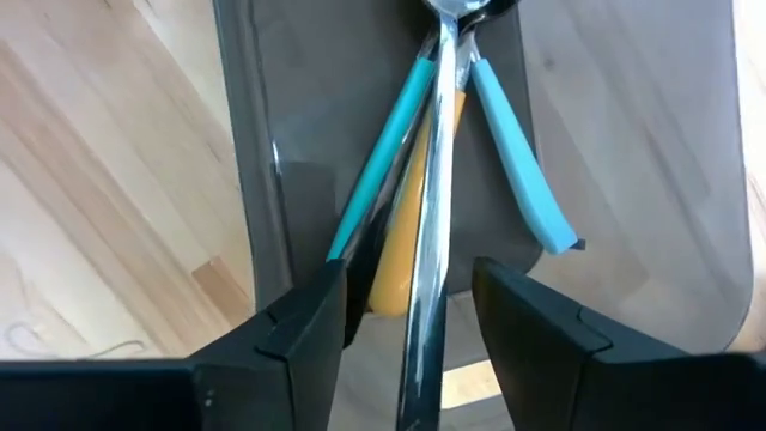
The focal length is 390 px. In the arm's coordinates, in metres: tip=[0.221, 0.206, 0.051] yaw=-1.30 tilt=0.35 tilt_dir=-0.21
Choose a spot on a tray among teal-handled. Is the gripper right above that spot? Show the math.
Tray among teal-handled: at (323, 108)
Where the gripper would land: (419, 278)
Gap right in the picture ≈ -0.024 m
Gap up in the picture ≈ 0.060 m
Picture right, in the arm's axes = (cos(yaw), sin(yaw)) = (cos(-1.30), sin(-1.30)) = (0.267, -0.964)
Picture up, in the arm's axes = (-sin(yaw), cos(yaw)) = (0.964, 0.267)
Move = gap right * picture right + gap up * picture up = -0.024 * (0.267, -0.964) + 0.060 * (0.964, 0.267) = (0.051, 0.039) m
New position = tip + move = (0.221, 0.206) + (0.051, 0.039) = (0.272, 0.245) m
Distance to move = sqrt(0.051^2 + 0.039^2) = 0.064 m
Lined up (within 0.02 m)? 0.064 >= 0.02, so no
